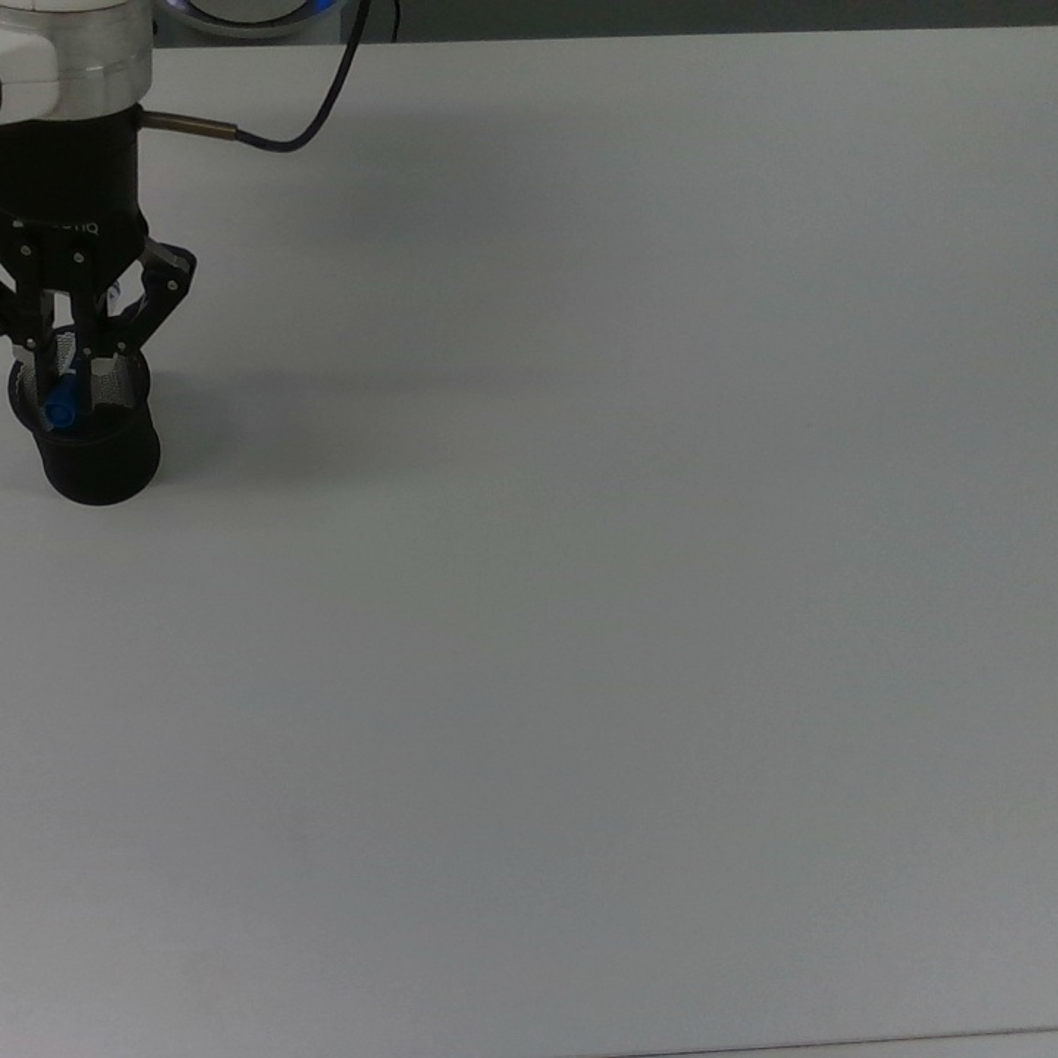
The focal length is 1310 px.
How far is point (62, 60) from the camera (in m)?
0.536
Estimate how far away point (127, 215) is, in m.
0.619
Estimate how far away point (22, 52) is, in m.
0.525
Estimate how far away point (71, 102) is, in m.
0.549
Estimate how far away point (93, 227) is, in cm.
62.3
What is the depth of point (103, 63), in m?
0.545
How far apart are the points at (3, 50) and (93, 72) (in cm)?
3.9
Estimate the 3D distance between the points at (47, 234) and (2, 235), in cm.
2.3
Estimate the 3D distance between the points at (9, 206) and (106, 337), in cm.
9.7
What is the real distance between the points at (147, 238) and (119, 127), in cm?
7.0
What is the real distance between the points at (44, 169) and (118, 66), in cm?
5.8
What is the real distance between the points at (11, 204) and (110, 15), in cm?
10.2
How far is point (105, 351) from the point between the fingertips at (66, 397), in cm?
4.6
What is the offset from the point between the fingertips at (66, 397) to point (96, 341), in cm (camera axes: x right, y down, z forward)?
2.4, -2.4, -4.1
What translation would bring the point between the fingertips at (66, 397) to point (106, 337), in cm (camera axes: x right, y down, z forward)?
2.9, -2.7, -3.7
